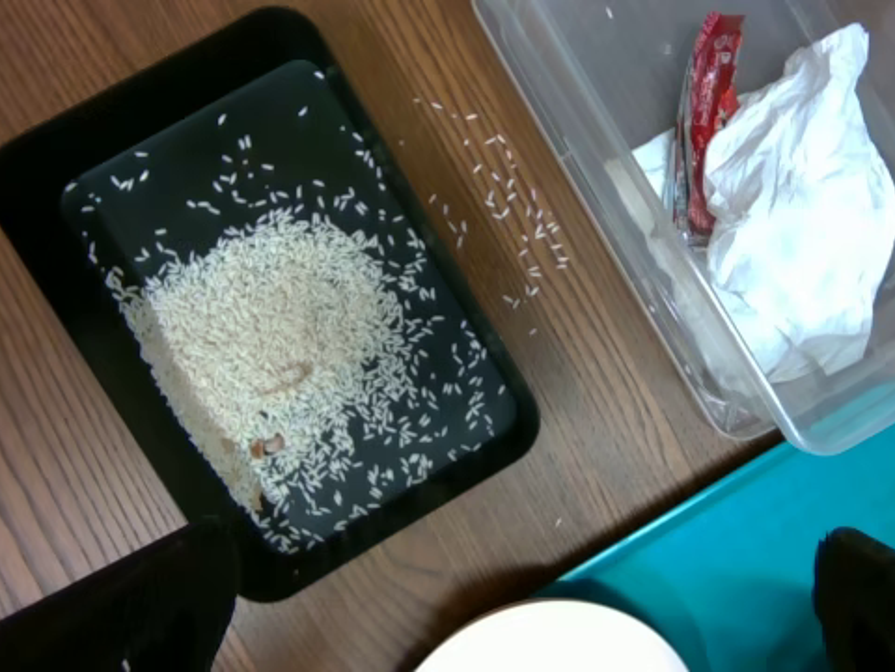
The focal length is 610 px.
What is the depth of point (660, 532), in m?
0.37
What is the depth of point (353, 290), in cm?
34.9
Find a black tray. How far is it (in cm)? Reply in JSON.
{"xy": [25, 168], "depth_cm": 31.9}
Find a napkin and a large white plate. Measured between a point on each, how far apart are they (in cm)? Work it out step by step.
Napkin: at (808, 206), depth ≈ 32.6 cm
Large white plate: at (537, 646), depth ≈ 34.6 cm
Offset in the image plane ≈ 28.8 cm
Depth offset = 34.6 - 32.6 = 2.0 cm
Distance = √(offset in the image plane² + depth offset²) = √(28.8² + 2.0²) = 28.9 cm
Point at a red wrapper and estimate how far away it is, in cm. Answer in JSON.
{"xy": [711, 94], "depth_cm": 34.1}
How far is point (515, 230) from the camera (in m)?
0.36
